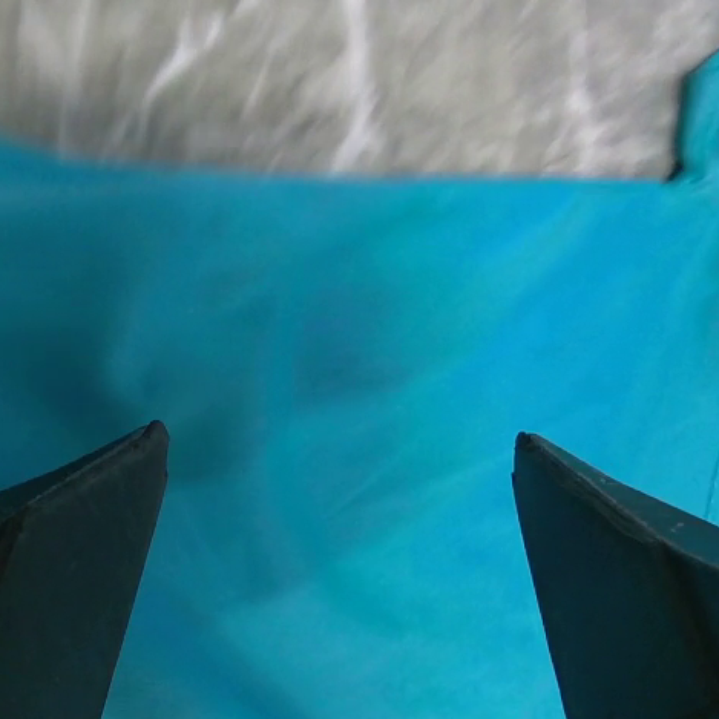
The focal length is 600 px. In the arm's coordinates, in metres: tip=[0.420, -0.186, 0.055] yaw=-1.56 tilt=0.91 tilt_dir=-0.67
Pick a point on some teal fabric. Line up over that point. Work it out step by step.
Teal fabric: at (345, 345)
Where the gripper would land: (259, 406)
Error right in the picture ≈ 0.031 m
Error up in the picture ≈ 0.016 m
Picture right, in the arm's axes = (cos(yaw), sin(yaw)) = (cos(-1.56), sin(-1.56)) = (0.011, -1.000)
Picture up, in the arm's axes = (-sin(yaw), cos(yaw)) = (1.000, 0.011)
Move = error right × picture right + error up × picture up = 0.031 × (0.011, -1.000) + 0.016 × (1.000, 0.011) = (0.016, -0.031) m
Target = tip + move = (0.420, -0.186) + (0.016, -0.031) = (0.436, -0.217) m
Length of the move = √(0.016² + (-0.031)²) = 0.035 m
Lined up before the move (within 0.02 m)? 0.035 ≥ 0.02, so no
